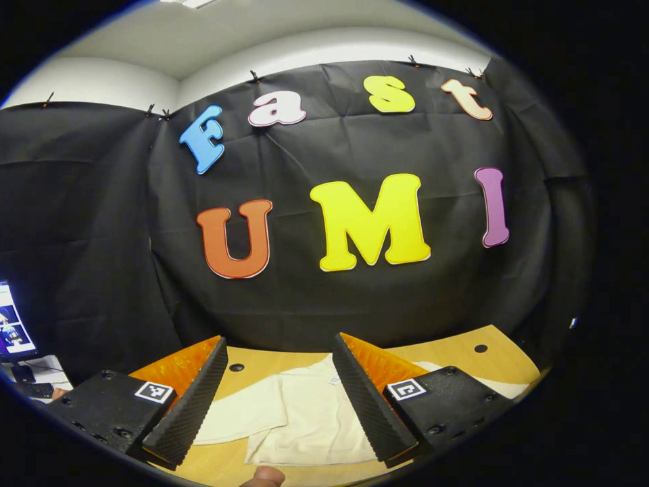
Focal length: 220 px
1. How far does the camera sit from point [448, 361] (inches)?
Roughly 20.0 inches
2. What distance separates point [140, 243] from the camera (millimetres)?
Roughly 685 millimetres
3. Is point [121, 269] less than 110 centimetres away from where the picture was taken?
Yes
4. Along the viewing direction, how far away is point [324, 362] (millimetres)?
Roughly 597 millimetres
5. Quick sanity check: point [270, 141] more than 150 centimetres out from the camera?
No
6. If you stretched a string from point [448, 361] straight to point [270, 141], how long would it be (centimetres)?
Roughly 106.0 centimetres
